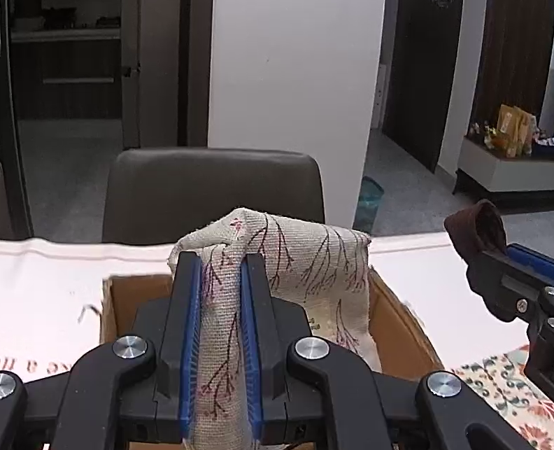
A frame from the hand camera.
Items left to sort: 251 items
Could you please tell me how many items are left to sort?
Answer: There are 251 items left to sort.
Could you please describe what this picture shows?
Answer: A black gripper with blue-lined jaws holds a beige cloth with a reddish branch pattern over an open cardboard box on a table, with a dark chair and a tiled room behind.
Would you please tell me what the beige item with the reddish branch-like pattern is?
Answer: It is a piece of fabric, possibly a cloth pouch.
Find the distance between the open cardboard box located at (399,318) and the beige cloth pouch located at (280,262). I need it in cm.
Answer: 24 centimetres.
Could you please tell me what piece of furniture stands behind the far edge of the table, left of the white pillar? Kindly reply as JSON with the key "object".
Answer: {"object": "chair"}
